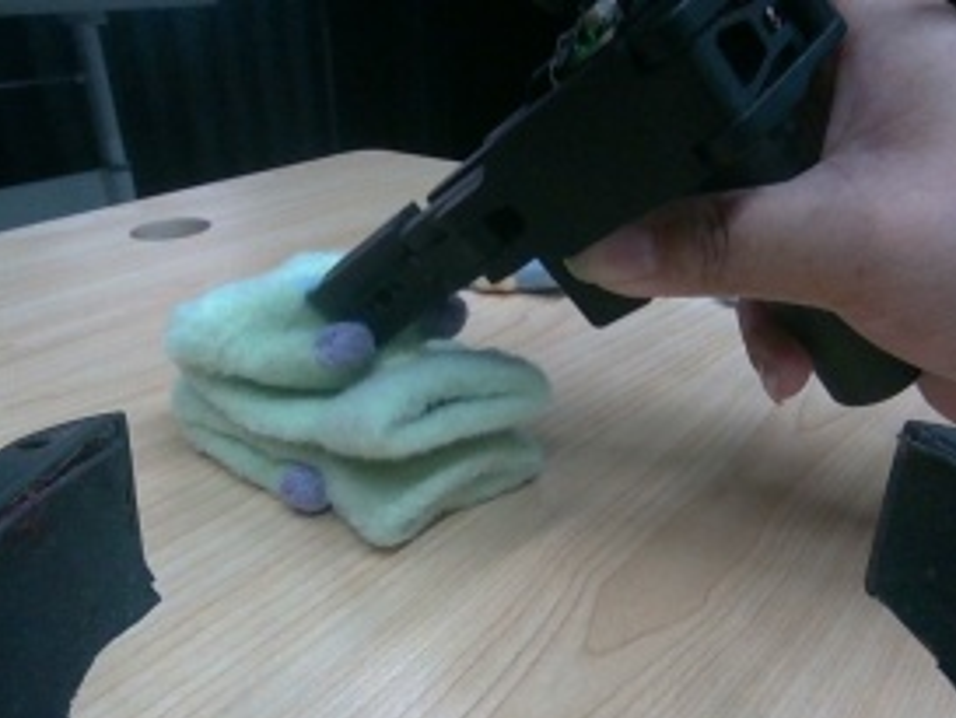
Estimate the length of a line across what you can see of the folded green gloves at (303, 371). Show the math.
True span ~ 11.7 cm
Edge pixels: (175, 316), (538, 473)
Span in the image = sqrt((538 - 175)**2 + (473 - 316)**2) = 395 px
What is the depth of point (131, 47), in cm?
174.9
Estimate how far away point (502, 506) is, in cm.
22.2
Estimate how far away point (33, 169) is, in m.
1.659
